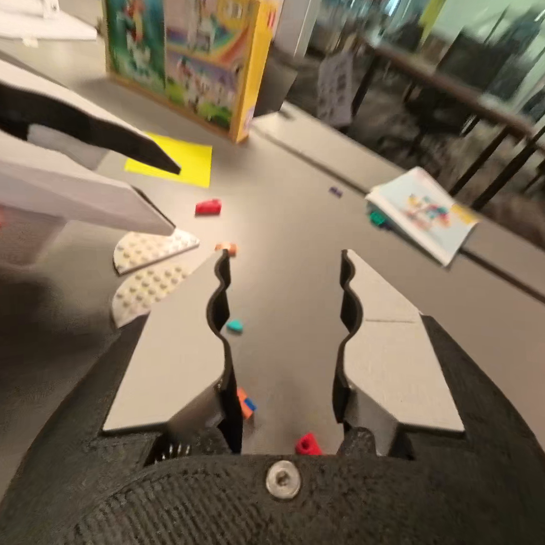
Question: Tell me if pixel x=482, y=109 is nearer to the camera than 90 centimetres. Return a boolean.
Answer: false

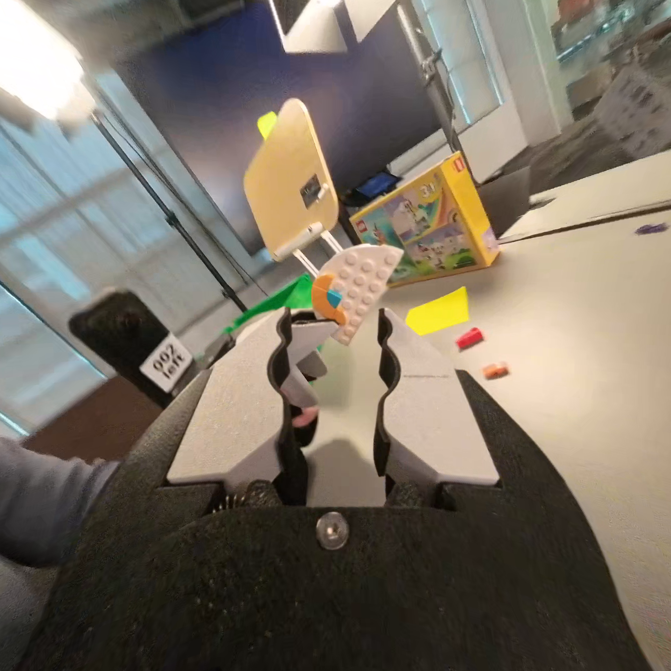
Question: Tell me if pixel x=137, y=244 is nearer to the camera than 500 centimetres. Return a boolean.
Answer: true

